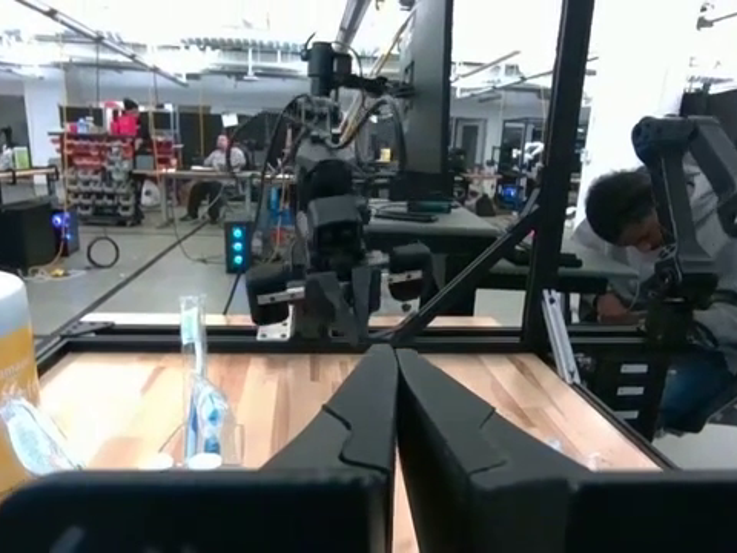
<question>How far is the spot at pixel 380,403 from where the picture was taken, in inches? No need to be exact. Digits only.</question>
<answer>3</answer>
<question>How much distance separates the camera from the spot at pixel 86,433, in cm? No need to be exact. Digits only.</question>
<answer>43</answer>
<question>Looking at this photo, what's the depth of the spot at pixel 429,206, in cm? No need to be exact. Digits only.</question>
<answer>102</answer>
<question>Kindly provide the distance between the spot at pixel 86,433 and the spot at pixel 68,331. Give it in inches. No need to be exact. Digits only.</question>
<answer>9</answer>
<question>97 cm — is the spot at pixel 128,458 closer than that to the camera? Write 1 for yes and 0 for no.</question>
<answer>1</answer>
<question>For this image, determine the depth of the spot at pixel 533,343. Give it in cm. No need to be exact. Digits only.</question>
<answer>66</answer>
